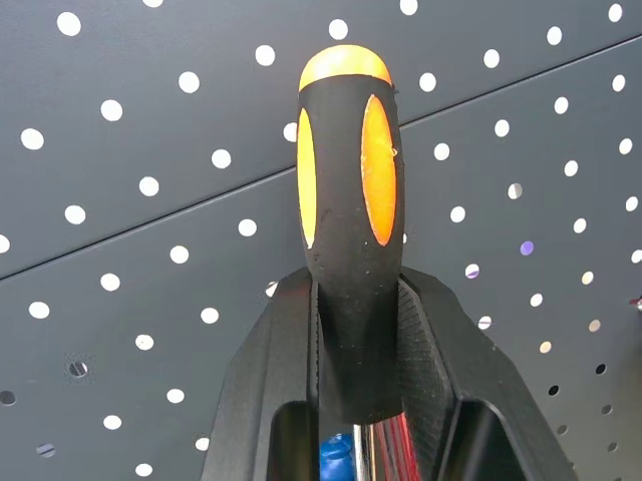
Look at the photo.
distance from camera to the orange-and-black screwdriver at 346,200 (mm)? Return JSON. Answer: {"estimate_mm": 79}
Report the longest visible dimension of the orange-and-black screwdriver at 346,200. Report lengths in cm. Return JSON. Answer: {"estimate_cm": 8.2}
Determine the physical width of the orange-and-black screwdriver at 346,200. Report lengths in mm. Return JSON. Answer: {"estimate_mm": 21}
